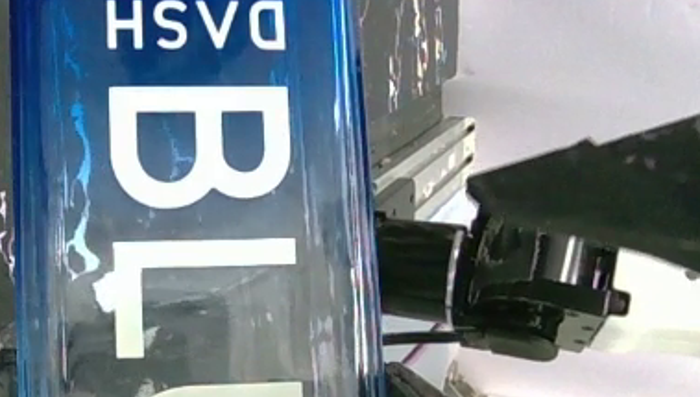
Could you estimate how far point 325,242 is from the camera?
About 12.8 centimetres from the camera.
What is the Euclidean distance between point 325,242 and point 104,222?
About 3.5 centimetres apart.
From the camera, how far is point 597,126?
Maybe 73.6 centimetres.
